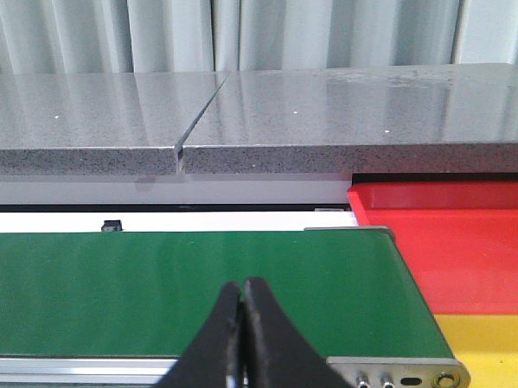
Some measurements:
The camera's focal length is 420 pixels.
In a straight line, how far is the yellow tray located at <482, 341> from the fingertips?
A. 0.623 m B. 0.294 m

B

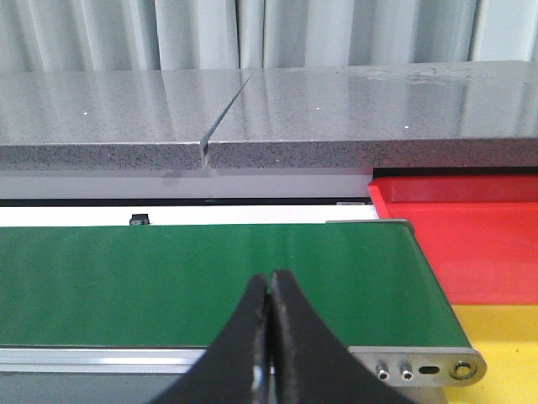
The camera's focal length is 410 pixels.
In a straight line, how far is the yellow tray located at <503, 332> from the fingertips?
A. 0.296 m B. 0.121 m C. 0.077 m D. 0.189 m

A

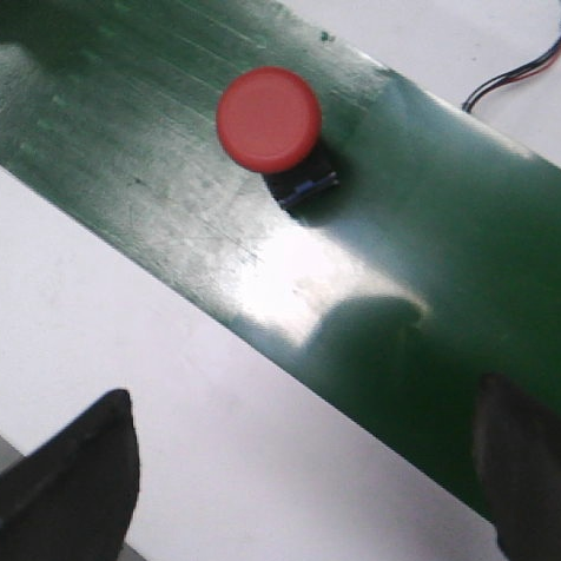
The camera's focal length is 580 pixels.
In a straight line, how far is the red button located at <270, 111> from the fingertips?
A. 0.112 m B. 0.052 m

A

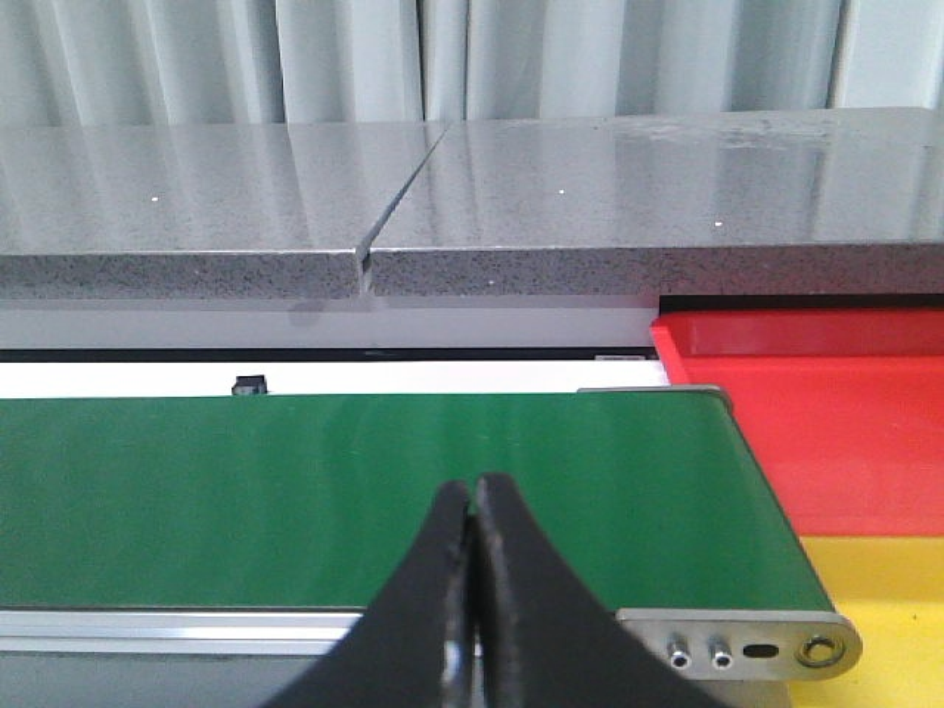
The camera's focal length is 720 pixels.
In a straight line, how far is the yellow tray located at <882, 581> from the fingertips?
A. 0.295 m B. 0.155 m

A

